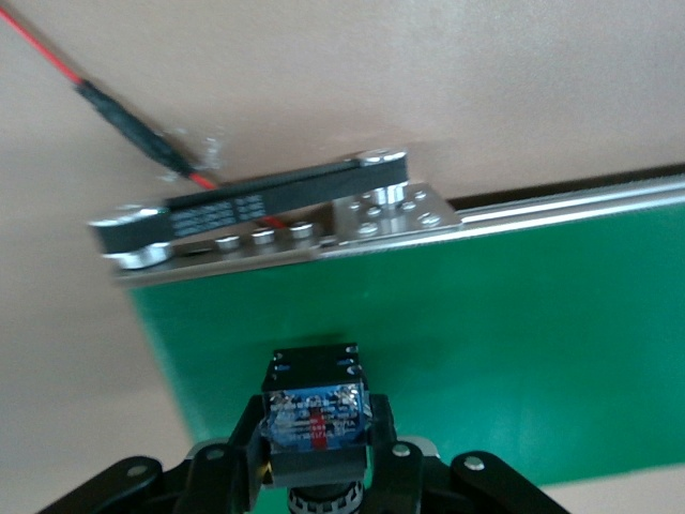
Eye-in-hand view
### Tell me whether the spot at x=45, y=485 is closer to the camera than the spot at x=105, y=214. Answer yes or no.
No.

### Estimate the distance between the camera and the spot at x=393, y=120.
20.2cm from the camera.

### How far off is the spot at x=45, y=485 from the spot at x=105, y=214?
Close to 21.6cm.

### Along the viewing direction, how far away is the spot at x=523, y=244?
I'd say 15.7cm.

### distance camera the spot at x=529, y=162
That's 21.5cm.

